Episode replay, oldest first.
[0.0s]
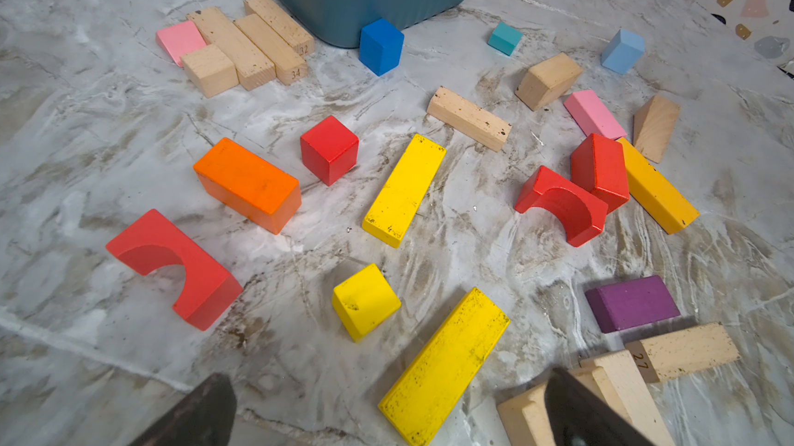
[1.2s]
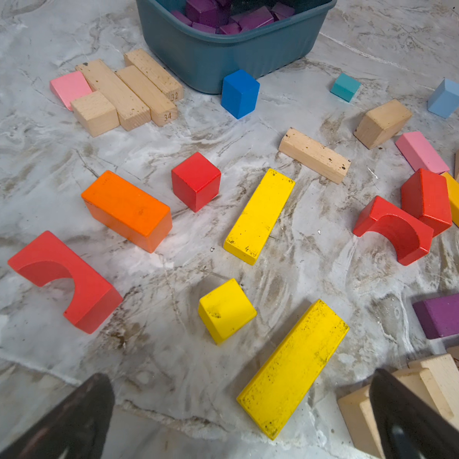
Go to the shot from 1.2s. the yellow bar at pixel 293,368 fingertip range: 85 millimetres
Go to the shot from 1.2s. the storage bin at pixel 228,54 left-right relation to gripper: left
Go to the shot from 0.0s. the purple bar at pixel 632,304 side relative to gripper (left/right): right
